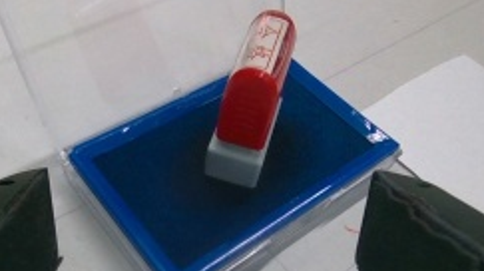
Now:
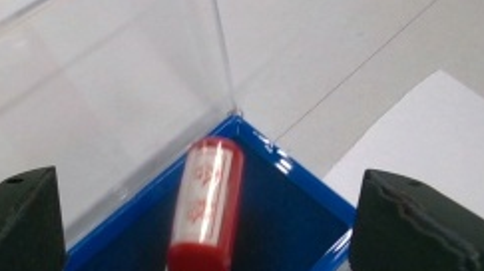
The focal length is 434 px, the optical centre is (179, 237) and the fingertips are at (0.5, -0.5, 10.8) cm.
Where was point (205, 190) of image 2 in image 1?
[263, 40]
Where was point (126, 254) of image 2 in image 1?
[175, 135]
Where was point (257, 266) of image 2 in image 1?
[290, 161]
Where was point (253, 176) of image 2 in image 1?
[294, 98]
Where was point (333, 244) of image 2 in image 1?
[359, 155]
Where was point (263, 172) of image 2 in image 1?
[304, 96]
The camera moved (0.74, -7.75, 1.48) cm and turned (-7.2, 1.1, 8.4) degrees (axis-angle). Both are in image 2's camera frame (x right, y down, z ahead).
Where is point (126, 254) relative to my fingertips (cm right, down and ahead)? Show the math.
In image 1: (175, 135)
Lens distortion: small
With the camera's turn undone = (175, 135) rotated by (7.2, -1.1, -8.4) degrees = (147, 78)
Shift in y = 78 - 254 = -176 px
Pixels from centre = 78 - 237 = -159 px
Depth = (focal length * move down - pixels from centre * move ahead) / shift = (434 * (-7.75) - (-159) * 1.48) / (-176) = (-3363.5 - (-235.32)) / (-176) = -3128.18 / (-176) = 17.8 cm
Right of the camera = (x - centre x) * depth / focal length = (126 - 179) * 17.8 / 434 = -2.2 cm
Down from the camera = (y - centre y) * depth / focal length = (254 - 237) * 17.8 / 434 = 0.7 cm
From the fingertips = (right, down, depth) - fingertips = (-2.2, 0.7, 17.8) - (0.5, -0.5, 10.8) = (-2.7, 1.2, 7.0) cm
Would closing now pinch that exact spot? no
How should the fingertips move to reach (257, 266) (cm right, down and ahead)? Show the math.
In image 1: (290, 161)
Lens distortion: small
With the camera's turn undone = (290, 161) rotated by (7.2, -1.1, -8.4) degrees = (268, 88)
Shift in y = 88 - 266 = -178 px
Pixels from centre = 88 - 237 = -149 px
Depth = (focal length * move down - pixels from centre * move ahead) / shift = (434 * (-7.75) - (-149) * 1.48) / (-178) = (-3363.5 - (-220.52)) / (-178) = -3142.98 / (-178) = 17.7 cm
Right of the camera = (x - centre x) * depth / focal length = (257 - 179) * 17.7 / 434 = 3.2 cm
Down from the camera = (y - centre y) * depth / focal length = (266 - 237) * 17.7 / 434 = 1.2 cm
From the fingertips = (right, down, depth) - fingertips = (3.2, 1.2, 17.7) - (0.5, -0.5, 10.8) = (2.7, 1.7, 6.9) cm
Would closing now pinch that exact spot? no
